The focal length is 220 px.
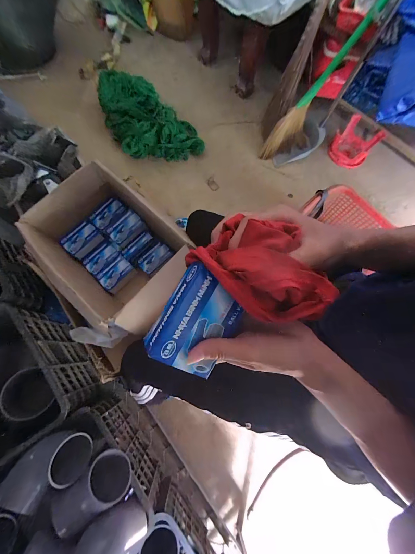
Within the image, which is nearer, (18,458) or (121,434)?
(18,458)

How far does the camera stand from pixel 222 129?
129.3cm

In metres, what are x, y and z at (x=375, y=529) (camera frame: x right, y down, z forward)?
(0.808, 1.212, 1.063)

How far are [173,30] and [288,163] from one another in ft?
5.009

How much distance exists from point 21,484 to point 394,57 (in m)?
1.660

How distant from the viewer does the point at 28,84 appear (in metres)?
1.319

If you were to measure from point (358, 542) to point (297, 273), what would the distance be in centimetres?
159.7

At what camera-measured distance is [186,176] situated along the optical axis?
46.43 inches

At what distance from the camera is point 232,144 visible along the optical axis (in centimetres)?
127.8

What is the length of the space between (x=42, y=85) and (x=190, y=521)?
219.2cm

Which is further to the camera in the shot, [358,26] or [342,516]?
[342,516]

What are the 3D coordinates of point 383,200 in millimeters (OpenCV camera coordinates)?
(980, -427, 1234)

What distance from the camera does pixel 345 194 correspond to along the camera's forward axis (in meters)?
0.930

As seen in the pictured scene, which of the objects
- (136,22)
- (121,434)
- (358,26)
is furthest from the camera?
(136,22)

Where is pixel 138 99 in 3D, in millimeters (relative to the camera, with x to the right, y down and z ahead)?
(-366, -934, 1167)

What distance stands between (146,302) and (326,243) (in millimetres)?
351

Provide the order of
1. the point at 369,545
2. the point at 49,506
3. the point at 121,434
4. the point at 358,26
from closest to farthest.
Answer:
1. the point at 49,506
2. the point at 121,434
3. the point at 358,26
4. the point at 369,545

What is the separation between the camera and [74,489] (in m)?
0.486

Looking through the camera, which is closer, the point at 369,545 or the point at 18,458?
the point at 18,458

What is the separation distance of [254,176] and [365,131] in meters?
0.666

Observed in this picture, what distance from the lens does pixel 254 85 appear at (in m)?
1.314

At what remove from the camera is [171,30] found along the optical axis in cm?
170.4

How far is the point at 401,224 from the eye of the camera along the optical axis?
1.212 m
